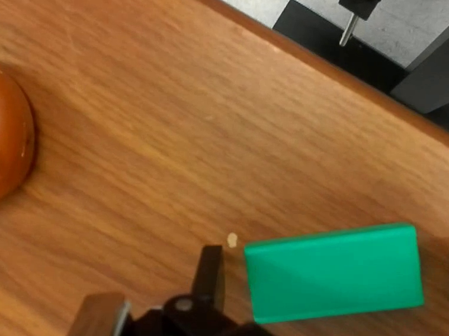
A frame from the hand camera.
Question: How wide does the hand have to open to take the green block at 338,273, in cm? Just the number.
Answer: 2.9

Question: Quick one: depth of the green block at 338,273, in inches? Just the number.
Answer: 6.0

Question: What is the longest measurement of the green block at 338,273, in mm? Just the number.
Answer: 59

